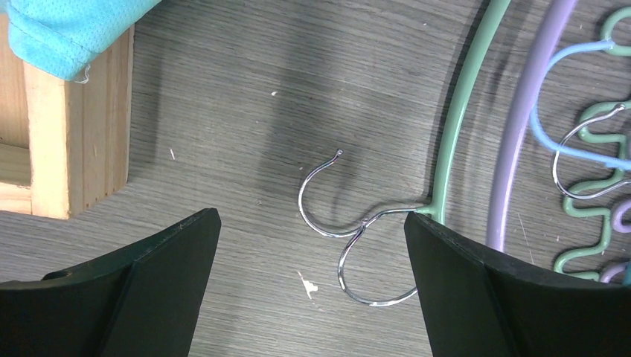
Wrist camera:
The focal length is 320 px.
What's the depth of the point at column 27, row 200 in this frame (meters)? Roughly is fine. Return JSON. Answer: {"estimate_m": 0.14}
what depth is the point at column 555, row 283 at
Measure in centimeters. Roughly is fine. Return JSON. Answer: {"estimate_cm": 6}
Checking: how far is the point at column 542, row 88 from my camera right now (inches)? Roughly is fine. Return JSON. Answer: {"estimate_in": 7}
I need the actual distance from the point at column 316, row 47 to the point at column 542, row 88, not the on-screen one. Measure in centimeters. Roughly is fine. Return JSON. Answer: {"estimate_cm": 13}
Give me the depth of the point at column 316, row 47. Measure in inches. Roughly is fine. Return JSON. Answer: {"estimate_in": 7}
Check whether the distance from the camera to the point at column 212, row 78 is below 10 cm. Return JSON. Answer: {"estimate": false}
